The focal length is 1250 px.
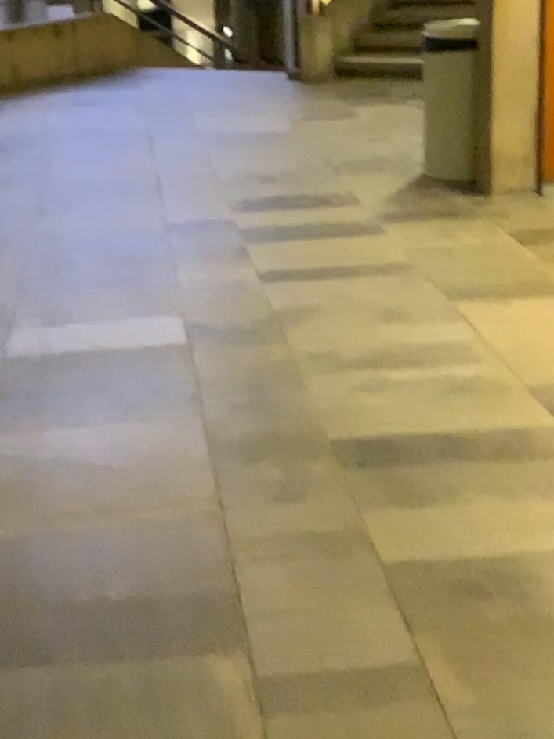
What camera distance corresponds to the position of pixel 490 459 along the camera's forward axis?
10.3 ft

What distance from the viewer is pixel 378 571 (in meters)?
2.65

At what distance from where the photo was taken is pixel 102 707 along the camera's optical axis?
7.35ft

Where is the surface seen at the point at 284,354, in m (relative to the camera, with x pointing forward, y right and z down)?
(3.88, 0.02, -0.05)

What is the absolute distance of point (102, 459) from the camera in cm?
319

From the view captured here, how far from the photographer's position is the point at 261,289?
177 inches

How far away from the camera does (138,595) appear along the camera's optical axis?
258 cm

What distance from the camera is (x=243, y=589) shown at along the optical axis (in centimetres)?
259

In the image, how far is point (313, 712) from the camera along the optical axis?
7.26 ft

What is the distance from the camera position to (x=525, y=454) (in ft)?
10.4
